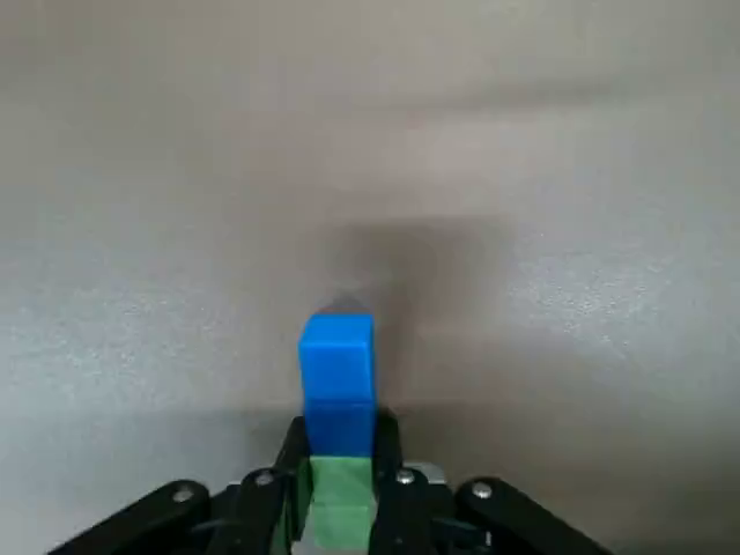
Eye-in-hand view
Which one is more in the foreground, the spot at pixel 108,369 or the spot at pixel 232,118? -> The spot at pixel 232,118
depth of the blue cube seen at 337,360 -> 4.9 inches
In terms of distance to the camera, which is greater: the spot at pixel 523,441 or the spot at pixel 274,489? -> The spot at pixel 523,441
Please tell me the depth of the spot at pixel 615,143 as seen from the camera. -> 4.6 inches
